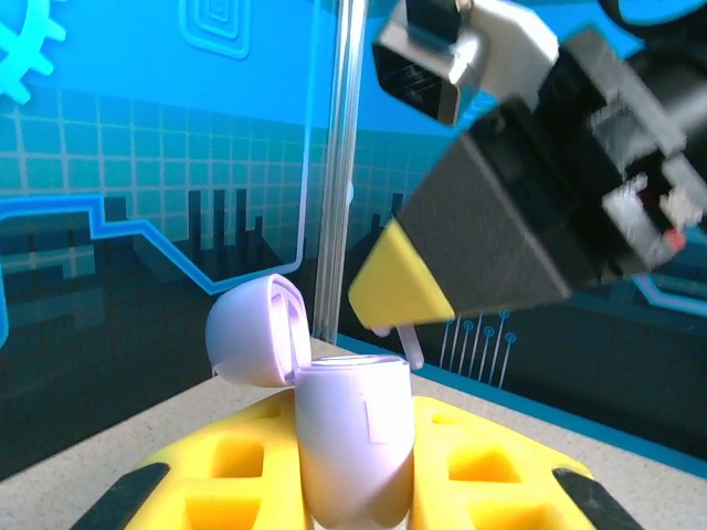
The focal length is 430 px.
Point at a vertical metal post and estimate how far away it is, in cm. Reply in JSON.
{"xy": [337, 162], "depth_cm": 80.7}
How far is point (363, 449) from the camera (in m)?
0.064
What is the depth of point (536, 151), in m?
0.136
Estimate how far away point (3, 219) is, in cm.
40.6
